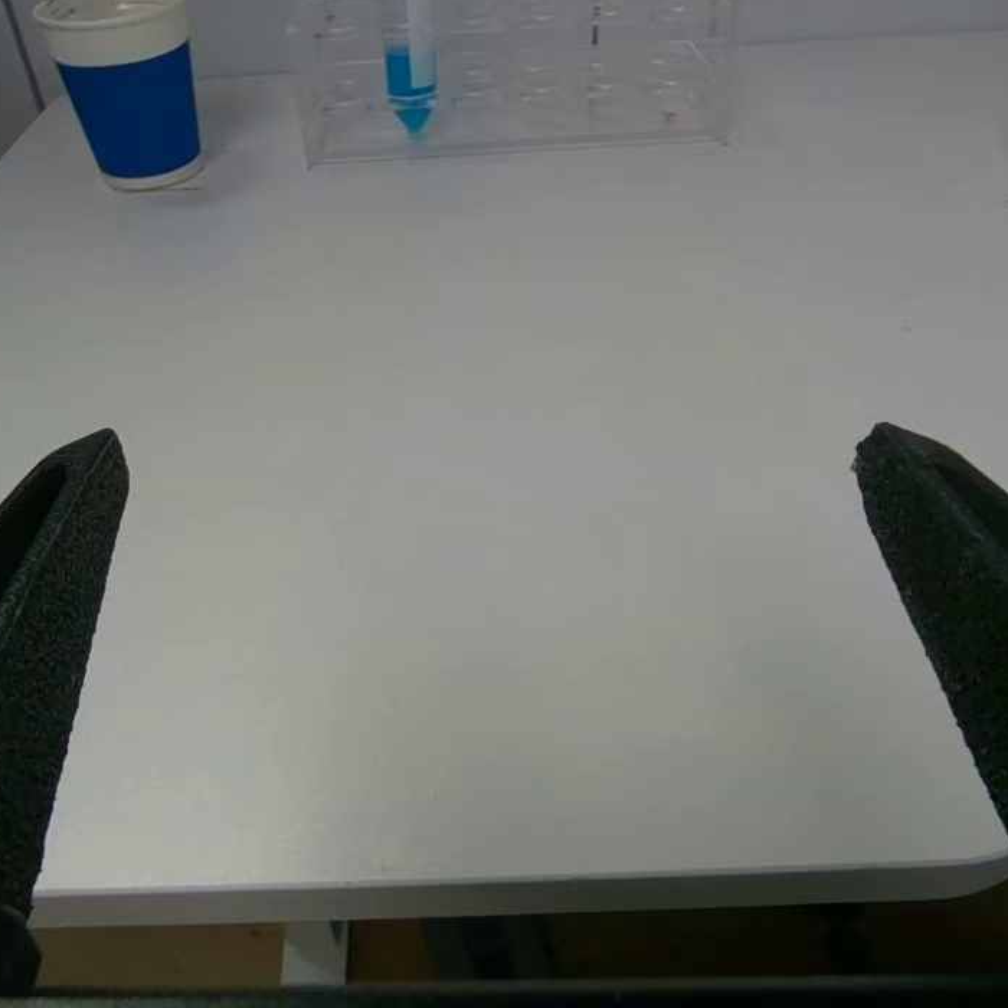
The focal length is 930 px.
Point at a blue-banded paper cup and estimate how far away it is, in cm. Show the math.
Position in the image: (115, 26)
Endpoints: (67, 93), (192, 80)
Span in pixels = sqrt((192 - 67)**2 + (93 - 80)**2) = 126 px
Physical span ~ 6.5 cm
Depth = focal length * physical span / span in pixels = 930 * 6.5 / 126 = 48.0 cm
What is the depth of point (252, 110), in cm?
61.0
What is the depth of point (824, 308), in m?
0.378
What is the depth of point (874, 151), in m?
0.489
